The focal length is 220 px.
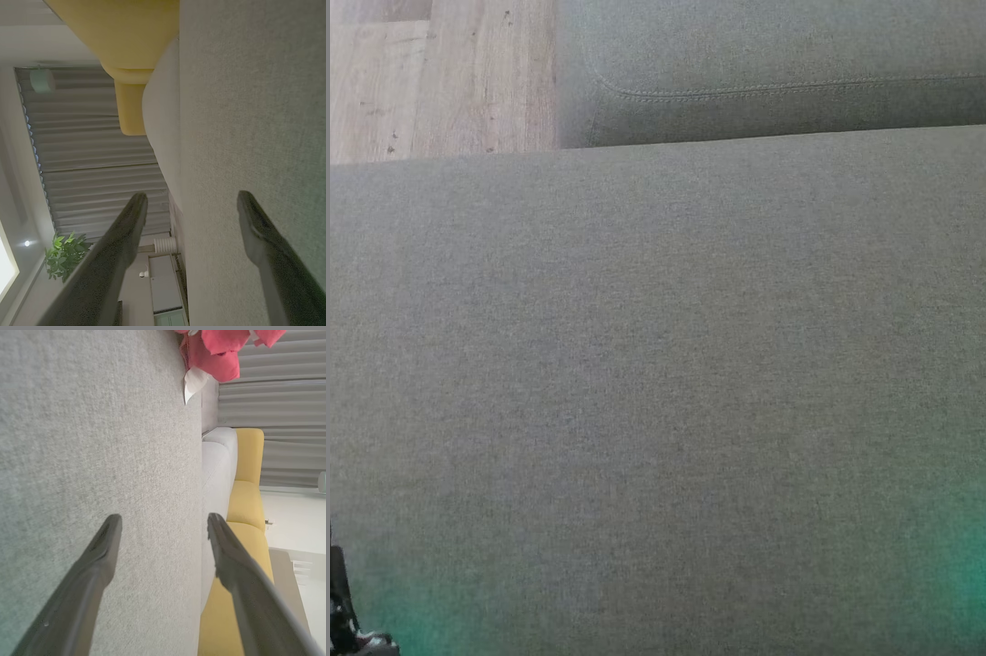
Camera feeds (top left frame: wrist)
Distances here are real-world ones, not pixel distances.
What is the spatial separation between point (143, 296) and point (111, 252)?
11.032 feet

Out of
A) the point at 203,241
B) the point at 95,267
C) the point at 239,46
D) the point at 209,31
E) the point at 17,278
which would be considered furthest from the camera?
the point at 17,278

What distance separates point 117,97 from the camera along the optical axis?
9.370 ft

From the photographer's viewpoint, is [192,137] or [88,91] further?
[88,91]

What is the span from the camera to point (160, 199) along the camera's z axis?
415.6 cm

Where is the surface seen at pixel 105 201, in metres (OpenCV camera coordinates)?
(-1.015, 0.677, 4.054)

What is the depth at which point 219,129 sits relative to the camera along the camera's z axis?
0.20 m

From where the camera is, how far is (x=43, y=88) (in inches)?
120.29

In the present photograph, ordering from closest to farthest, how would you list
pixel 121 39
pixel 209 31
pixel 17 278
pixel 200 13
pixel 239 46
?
pixel 239 46 → pixel 209 31 → pixel 200 13 → pixel 121 39 → pixel 17 278

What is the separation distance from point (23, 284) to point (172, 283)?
91.14 inches

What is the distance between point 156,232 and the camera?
4.31 m

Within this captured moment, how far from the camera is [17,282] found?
10.668ft

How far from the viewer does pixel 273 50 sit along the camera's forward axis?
12.1 centimetres

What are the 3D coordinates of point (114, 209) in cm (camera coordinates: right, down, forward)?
(-86.6, 84.6, 406.9)

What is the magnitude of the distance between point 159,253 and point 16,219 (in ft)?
7.19

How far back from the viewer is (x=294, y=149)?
110 millimetres

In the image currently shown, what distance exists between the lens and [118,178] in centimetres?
399.0

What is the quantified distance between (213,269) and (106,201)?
13.150 ft

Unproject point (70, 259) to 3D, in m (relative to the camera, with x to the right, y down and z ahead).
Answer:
(-1.321, 1.386, 3.235)

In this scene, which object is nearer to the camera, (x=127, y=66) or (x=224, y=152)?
(x=224, y=152)

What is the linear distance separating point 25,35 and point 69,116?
1.87m

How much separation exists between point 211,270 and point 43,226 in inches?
173.61

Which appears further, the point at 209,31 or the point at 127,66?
the point at 127,66
